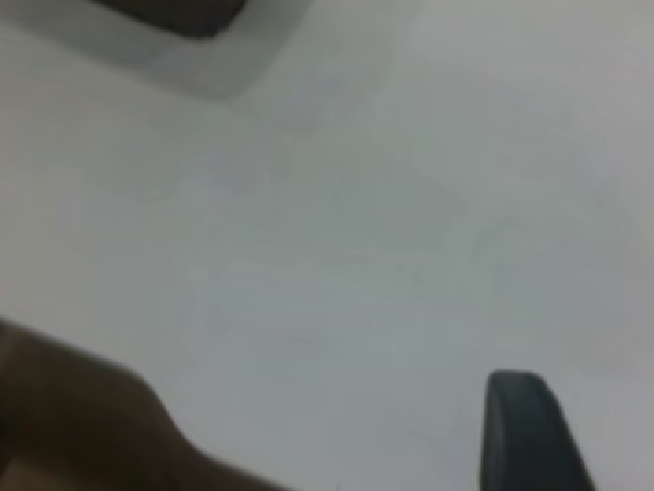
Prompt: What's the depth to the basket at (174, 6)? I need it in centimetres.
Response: Looks like 42.9 cm.

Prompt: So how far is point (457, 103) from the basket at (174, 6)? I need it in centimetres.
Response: About 17.4 cm.

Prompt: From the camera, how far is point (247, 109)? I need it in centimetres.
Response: It's roughly 49.0 cm from the lens.

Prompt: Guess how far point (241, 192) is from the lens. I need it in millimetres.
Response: It's roughly 468 mm from the lens.

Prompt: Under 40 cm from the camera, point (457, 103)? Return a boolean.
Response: False

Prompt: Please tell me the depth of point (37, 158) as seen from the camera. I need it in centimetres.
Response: Point (37, 158) sits about 47.4 cm away.

